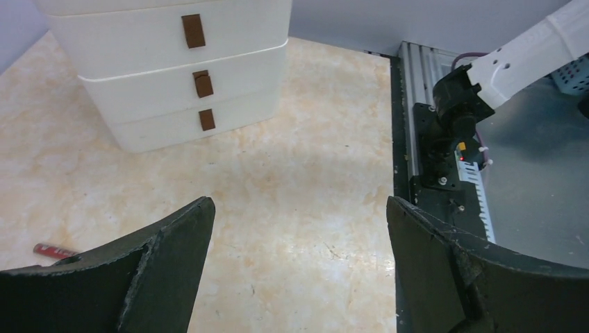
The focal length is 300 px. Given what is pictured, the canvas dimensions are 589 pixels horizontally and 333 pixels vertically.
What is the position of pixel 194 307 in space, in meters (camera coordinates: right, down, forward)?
(-0.130, 0.175, 0.369)

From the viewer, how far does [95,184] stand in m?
0.435

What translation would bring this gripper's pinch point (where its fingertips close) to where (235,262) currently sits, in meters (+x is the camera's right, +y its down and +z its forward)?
(-0.086, 0.111, 0.256)

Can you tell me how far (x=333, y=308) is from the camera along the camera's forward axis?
1.286 feet

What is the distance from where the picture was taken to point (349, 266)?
425mm

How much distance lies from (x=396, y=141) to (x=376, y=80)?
16.0 cm

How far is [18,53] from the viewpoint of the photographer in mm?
546

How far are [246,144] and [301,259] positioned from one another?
0.699 ft

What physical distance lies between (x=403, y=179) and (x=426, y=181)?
0.129 feet

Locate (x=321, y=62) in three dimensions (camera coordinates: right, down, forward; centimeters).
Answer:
(4.9, -22.9, 65.8)

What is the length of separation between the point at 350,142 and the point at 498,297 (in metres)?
0.491

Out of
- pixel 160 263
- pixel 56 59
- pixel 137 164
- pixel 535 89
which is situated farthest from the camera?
pixel 535 89

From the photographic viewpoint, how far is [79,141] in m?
0.469

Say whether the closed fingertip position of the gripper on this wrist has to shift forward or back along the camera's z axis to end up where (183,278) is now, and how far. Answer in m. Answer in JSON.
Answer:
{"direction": "back", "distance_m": 0.038}

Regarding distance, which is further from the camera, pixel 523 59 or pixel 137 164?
pixel 137 164

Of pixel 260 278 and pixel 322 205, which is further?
pixel 322 205

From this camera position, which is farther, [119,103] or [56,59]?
[56,59]

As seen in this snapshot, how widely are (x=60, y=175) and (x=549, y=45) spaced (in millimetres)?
677

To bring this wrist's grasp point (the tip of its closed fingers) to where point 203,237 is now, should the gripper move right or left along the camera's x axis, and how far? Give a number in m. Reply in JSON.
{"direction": "left", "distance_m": 0.043}

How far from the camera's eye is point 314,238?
17.30 inches

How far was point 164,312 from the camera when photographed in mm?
96

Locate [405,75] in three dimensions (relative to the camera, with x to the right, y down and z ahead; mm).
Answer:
(239, -204, 674)

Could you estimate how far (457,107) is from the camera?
439mm

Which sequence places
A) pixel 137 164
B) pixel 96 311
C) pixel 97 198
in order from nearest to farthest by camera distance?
1. pixel 96 311
2. pixel 97 198
3. pixel 137 164

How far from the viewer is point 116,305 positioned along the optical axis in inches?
2.80

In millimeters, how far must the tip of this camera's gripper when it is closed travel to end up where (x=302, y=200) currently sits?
323

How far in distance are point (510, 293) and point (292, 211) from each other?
15.87 inches
